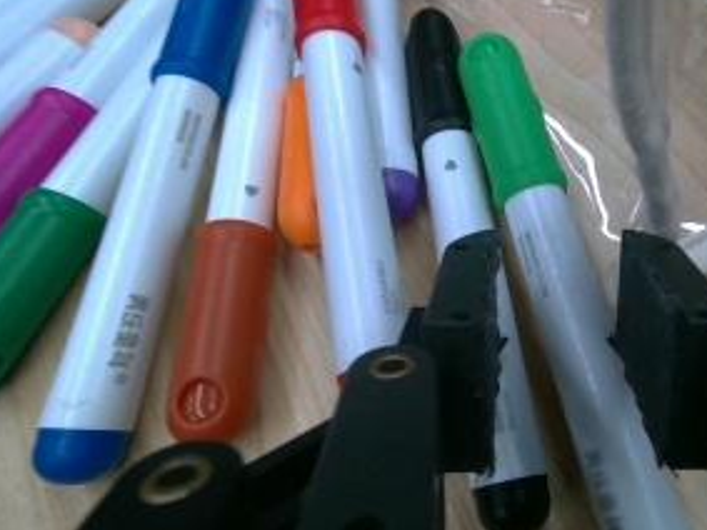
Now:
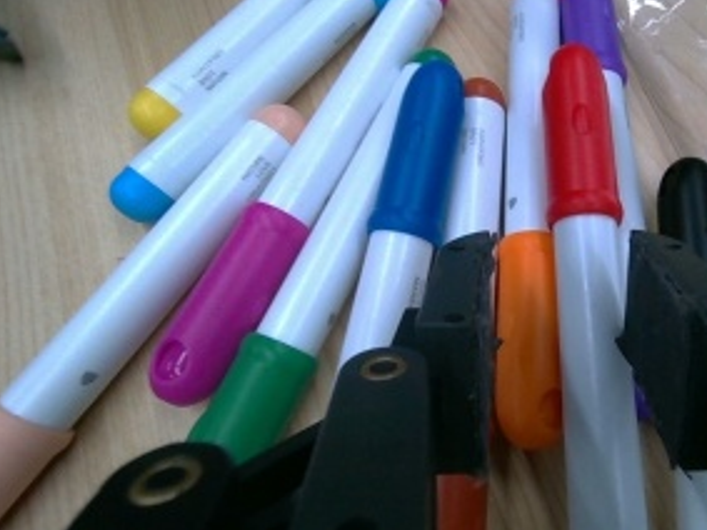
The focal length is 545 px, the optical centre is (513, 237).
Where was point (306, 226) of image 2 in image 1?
[94, 108]
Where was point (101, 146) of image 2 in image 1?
out of view
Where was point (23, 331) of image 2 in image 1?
out of view
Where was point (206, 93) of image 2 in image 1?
[6, 15]
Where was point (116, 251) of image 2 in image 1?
out of view
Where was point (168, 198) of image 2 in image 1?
out of view
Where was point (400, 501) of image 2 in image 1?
on the gripper
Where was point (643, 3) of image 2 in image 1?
out of view
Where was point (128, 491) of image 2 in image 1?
on the gripper
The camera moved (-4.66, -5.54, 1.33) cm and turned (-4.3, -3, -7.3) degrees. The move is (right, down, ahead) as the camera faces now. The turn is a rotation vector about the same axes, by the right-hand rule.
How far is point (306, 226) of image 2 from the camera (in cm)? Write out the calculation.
In image 1: (94, 108)
Lens distortion: small
Without the rotation = (94, 108) rotated by (4.3, 3, 7.3) degrees = (150, 19)
Disparity in y = 19 - 226 = -207 px
Pixels from centre = 19 - 237 = -218 px
Depth = (focal length * move down - pixels from centre * move ahead) / disparity = (545 * (-5.54) - (-218) * 1.33) / (-207) = (-3019.3 - (-289.94)) / (-207) = -2729.36 / (-207) = 13.2 cm
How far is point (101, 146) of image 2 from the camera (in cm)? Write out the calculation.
In image 1: out of view, so can't triangulate
Depth by eye: about 15.2 cm
